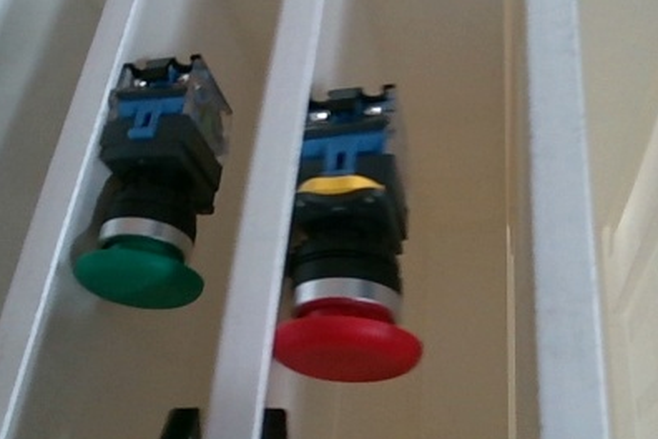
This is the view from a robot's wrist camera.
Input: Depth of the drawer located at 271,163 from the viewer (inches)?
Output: Looks like 6.7 in.
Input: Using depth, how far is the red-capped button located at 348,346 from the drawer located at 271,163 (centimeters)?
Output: My estimate is 5.1 cm.
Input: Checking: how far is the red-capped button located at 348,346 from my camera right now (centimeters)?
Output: Roughly 15.2 cm from the viewpoint.
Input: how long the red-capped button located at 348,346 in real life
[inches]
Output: It's 1.4 in long.
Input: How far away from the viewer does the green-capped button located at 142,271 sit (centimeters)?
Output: The green-capped button located at 142,271 sits about 17.8 cm away.
